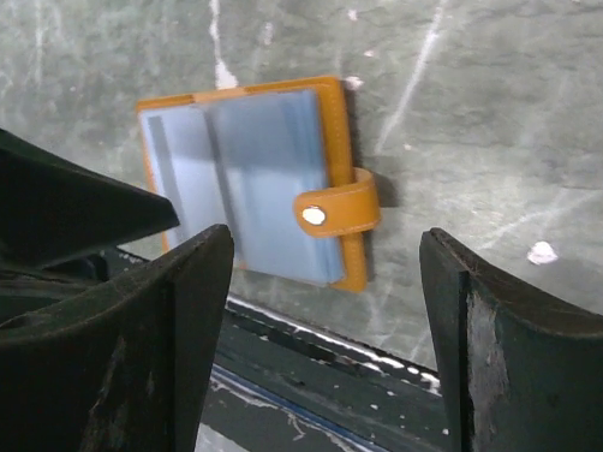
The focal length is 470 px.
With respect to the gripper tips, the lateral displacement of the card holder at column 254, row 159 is 43 mm left.
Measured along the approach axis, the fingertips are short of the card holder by 78 mm.
